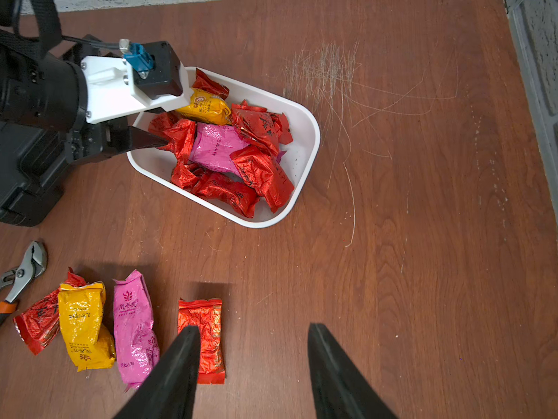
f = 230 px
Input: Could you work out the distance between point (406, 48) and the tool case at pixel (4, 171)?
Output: ~25.1 in
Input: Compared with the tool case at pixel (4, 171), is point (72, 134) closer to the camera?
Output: yep
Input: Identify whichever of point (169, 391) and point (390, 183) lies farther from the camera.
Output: point (390, 183)
